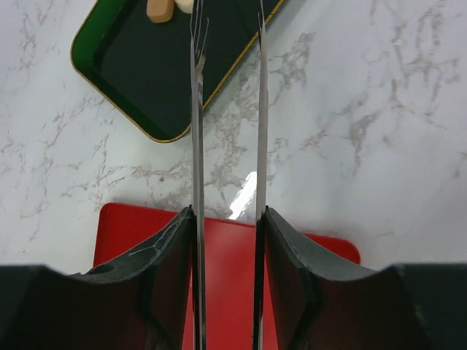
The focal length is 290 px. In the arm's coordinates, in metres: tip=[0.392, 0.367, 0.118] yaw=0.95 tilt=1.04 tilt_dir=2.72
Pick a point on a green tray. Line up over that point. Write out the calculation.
Green tray: pixel (133, 57)
Spot straight below the gripper: (267, 215)
Error right in the image: about -0.140 m
Error up in the image: about 0.169 m
Image right, in the arm's axes = (cos(yaw), sin(yaw)) = (cos(0.95), sin(0.95)) = (0.582, 0.813)
Image up, in the arm's axes = (-sin(yaw), cos(yaw)) = (-0.813, 0.582)
Move = error right * image right + error up * image up = -0.140 * (0.582, 0.813) + 0.169 * (-0.813, 0.582) = (-0.219, -0.015) m
New position = tip + move = (0.392, 0.367) + (-0.219, -0.015) = (0.173, 0.352) m
Length of the move = sqrt((-0.219)^2 + (-0.015)^2) = 0.220 m
Lined up before moving (within 0.02 m)? 0.220 >= 0.02, so no
